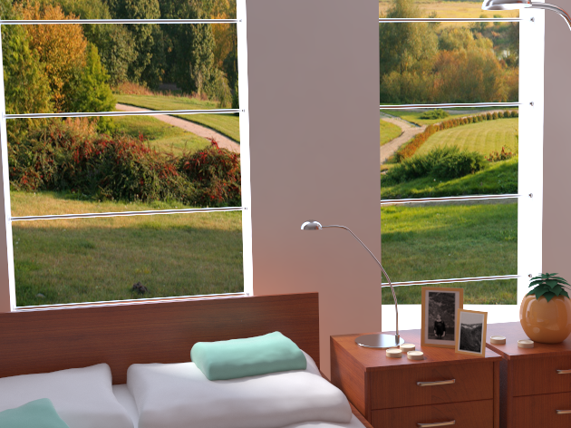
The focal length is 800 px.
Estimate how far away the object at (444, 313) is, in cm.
259.7
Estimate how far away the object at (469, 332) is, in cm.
250.4
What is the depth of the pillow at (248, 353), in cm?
256.8
